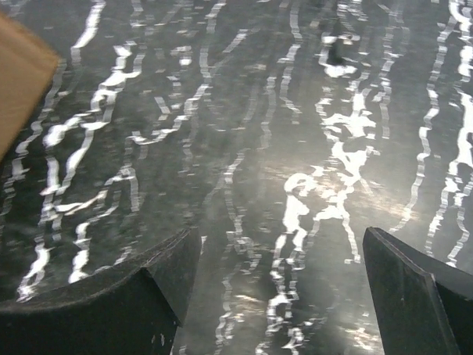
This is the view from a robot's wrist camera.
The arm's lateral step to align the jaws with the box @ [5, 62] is 20 centimetres to the left.
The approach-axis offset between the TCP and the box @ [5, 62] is 16 centimetres.
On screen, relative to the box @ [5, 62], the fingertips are lower.
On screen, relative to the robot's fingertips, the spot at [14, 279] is lower.
